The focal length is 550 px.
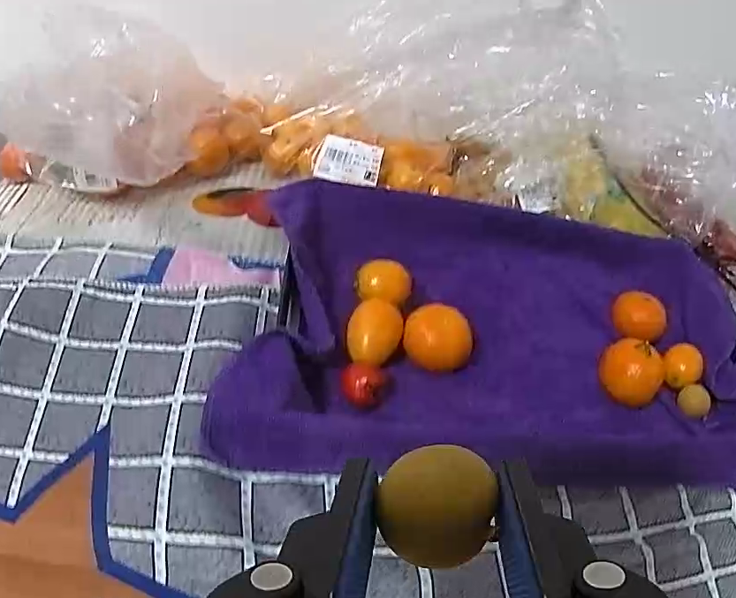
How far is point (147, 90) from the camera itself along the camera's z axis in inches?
12.38

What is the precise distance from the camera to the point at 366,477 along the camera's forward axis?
108mm

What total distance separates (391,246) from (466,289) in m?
0.063

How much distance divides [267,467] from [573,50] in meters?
0.421

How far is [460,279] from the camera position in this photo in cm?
38.6

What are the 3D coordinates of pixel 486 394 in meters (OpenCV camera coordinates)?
(0.069, 0.056, 0.313)

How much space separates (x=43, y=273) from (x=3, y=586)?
0.674ft

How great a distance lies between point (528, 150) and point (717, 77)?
0.881 feet

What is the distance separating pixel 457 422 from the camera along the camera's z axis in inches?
11.62

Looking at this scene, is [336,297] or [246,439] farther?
[336,297]

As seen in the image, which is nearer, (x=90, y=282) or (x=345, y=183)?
(x=90, y=282)

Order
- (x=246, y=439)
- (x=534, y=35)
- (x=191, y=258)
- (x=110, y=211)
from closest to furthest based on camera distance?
(x=246, y=439) < (x=191, y=258) < (x=110, y=211) < (x=534, y=35)

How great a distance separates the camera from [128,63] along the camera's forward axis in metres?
0.295

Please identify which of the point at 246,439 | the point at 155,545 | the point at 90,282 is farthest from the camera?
the point at 90,282

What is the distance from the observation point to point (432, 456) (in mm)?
110

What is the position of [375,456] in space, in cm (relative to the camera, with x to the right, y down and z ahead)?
(0.3, 7.6, 25.7)

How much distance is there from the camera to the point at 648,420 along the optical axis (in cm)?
31.4

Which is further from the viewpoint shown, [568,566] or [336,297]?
[336,297]

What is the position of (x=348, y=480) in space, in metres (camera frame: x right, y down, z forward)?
(-0.004, 0.037, 0.106)

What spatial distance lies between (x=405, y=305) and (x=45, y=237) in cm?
27.4

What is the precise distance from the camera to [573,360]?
0.342 meters

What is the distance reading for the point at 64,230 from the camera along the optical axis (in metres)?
0.363

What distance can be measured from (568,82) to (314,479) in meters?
0.381
